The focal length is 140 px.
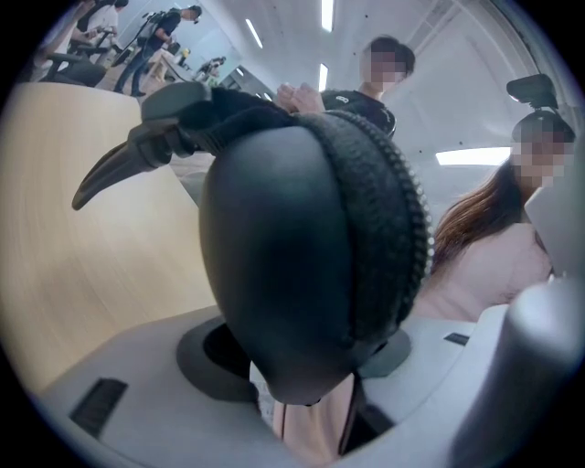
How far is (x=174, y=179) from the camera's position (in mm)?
323

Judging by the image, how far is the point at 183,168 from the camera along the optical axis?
1324 mm

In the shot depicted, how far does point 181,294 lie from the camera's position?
0.690 ft

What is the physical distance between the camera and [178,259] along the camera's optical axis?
9.34 inches

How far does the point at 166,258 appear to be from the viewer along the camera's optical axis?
215 millimetres

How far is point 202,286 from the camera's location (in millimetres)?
254

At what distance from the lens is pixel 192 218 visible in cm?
32.1

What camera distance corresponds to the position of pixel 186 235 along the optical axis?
28.1cm

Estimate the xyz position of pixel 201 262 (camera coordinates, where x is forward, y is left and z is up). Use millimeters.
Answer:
(280, 210, -71)

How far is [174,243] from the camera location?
24.5cm
